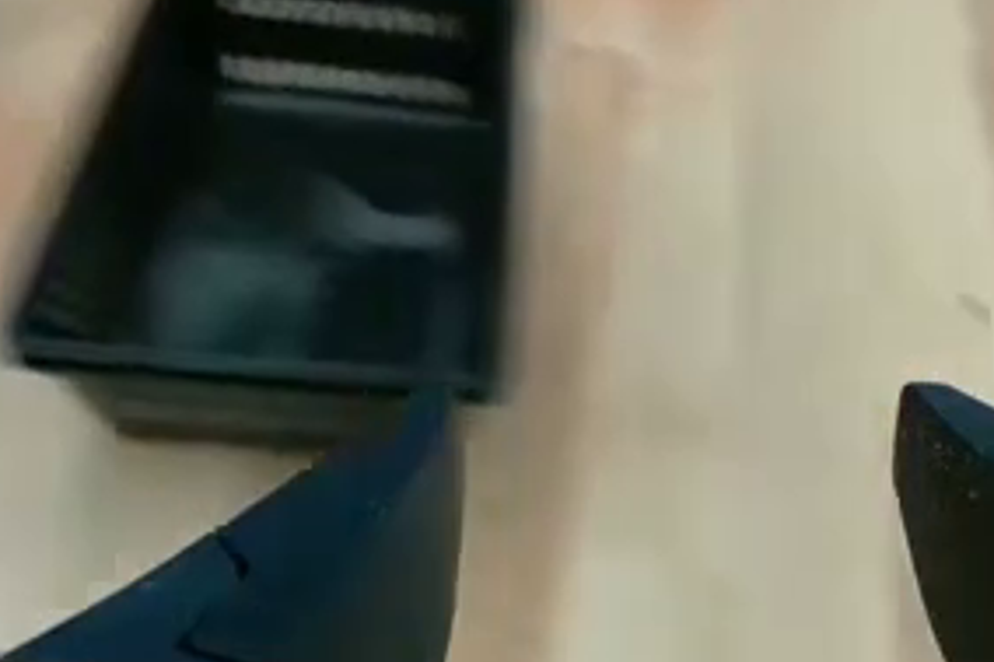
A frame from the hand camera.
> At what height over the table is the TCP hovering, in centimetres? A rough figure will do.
18 cm
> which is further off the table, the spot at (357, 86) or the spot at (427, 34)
the spot at (427, 34)
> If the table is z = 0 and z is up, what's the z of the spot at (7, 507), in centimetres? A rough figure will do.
0 cm
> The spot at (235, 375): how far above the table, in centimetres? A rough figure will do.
5 cm
